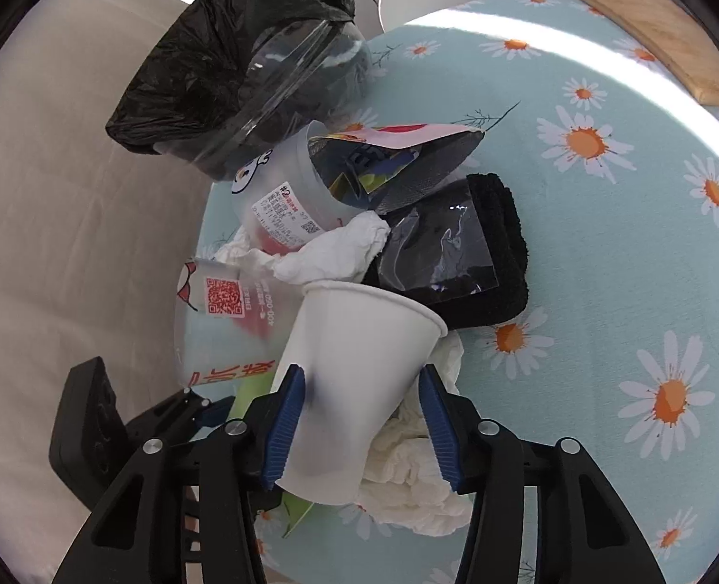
viewer distance to the white paper cup at (x=358, y=364):
10.5 centimetres
pixel (x=380, y=418) range from camera:
10.8 centimetres
pixel (x=144, y=254)/pixel (x=437, y=447) farther from lens:
Pixel (x=144, y=254)
pixel (x=448, y=535) depth (from camera):
11.7 centimetres
pixel (x=337, y=483) distance from viewpoint:
10.3 centimetres
pixel (x=299, y=391) depth value:
10.5 centimetres
